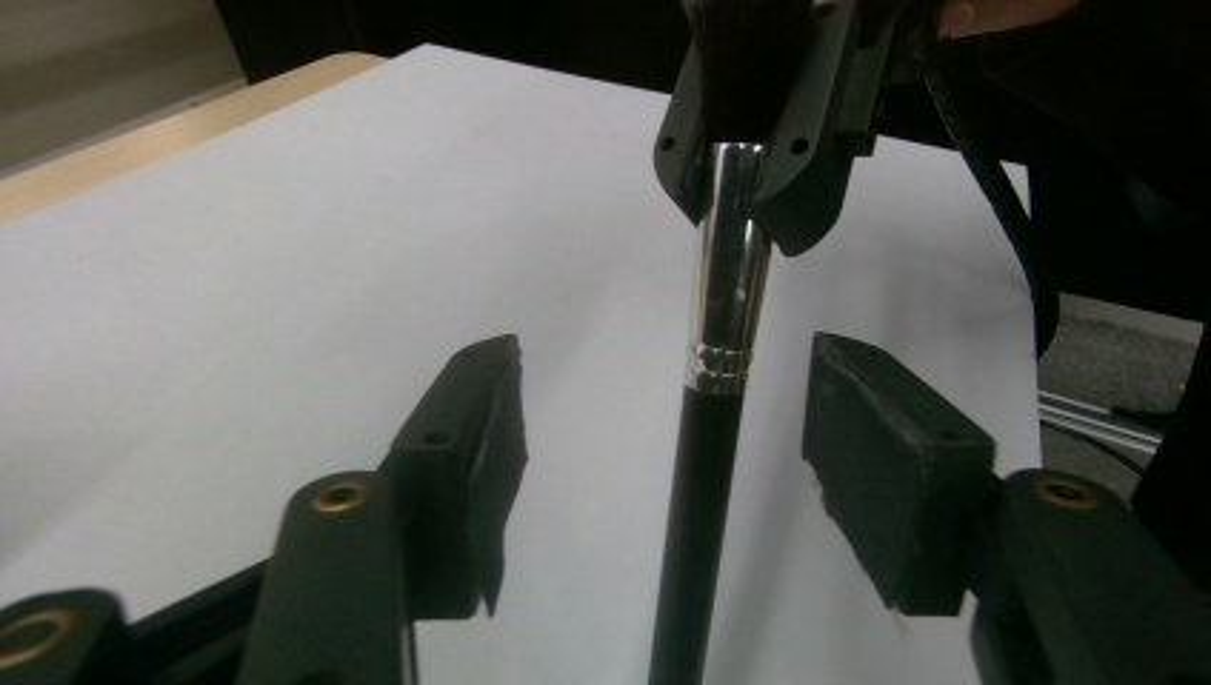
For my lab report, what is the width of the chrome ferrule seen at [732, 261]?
12 mm
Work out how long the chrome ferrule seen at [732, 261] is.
45 mm
